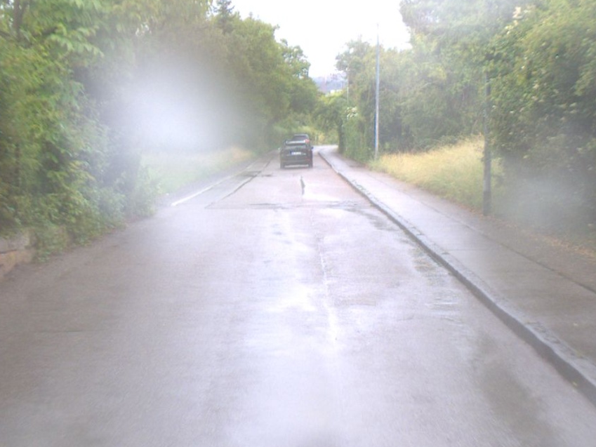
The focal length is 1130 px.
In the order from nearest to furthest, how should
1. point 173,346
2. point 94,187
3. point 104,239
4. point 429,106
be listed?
point 173,346
point 104,239
point 94,187
point 429,106

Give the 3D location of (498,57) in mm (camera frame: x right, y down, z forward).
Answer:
(3316, -2617, 18514)

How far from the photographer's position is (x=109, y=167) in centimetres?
1851

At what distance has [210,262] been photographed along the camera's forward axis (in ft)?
47.1

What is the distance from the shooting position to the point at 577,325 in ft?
28.8

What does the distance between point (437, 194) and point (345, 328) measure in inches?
762

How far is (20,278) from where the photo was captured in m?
12.5

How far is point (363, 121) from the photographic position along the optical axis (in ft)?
195

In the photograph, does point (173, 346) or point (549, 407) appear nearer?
point (549, 407)

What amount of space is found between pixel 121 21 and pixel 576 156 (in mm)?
6339

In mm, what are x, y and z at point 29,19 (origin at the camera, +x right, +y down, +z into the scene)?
(-4261, -3094, 17933)

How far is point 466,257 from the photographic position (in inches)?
557

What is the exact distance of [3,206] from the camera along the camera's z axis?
1220 centimetres

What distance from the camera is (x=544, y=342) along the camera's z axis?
846cm

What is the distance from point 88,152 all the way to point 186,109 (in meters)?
54.7

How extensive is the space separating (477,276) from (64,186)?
6148 millimetres

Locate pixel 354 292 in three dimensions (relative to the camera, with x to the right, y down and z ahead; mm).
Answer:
(573, 664, 11539)

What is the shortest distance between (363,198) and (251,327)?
20.3 m

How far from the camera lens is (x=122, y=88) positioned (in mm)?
20718

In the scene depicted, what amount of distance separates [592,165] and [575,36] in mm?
1892

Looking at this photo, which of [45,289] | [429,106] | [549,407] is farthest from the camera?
[429,106]

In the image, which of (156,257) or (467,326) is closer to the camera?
(467,326)

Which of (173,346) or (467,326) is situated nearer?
(173,346)
